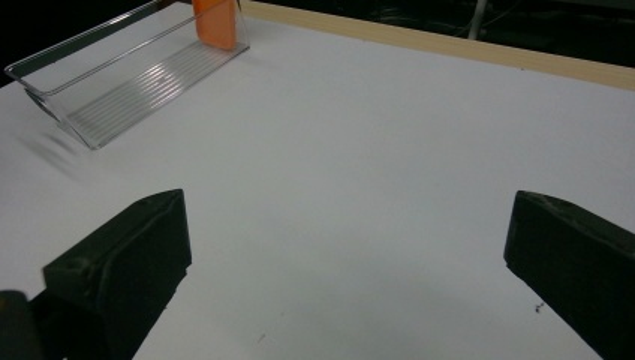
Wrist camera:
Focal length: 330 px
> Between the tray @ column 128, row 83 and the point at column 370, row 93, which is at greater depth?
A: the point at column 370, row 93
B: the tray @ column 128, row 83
B
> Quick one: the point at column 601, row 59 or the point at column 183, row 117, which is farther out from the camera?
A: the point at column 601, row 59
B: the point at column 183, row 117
A
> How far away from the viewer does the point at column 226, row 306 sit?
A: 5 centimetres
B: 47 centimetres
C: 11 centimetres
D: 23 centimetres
D
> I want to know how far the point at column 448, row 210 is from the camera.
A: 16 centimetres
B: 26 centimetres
B
